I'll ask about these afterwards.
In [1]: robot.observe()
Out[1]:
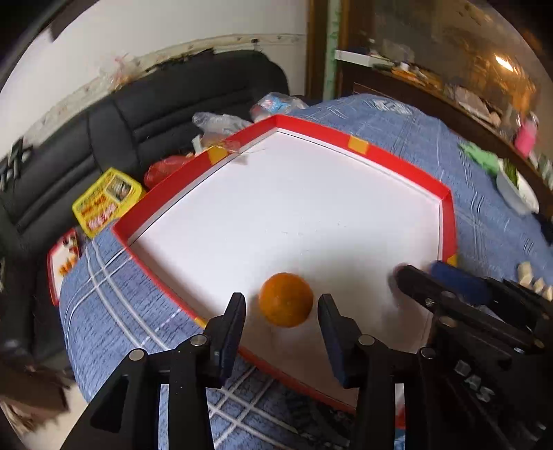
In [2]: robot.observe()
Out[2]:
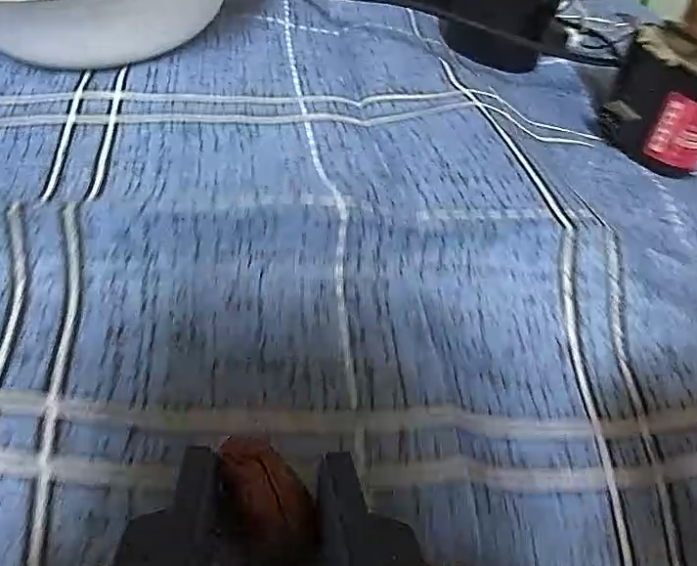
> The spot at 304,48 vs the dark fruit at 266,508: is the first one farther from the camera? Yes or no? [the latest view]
Yes.
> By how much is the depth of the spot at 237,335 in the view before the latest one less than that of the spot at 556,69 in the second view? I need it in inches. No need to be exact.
8 inches.
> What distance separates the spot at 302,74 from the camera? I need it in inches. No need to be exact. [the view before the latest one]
43 inches.
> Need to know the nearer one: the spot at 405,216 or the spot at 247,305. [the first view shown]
The spot at 247,305.
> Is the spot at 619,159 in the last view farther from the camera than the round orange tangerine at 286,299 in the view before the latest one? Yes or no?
Yes.
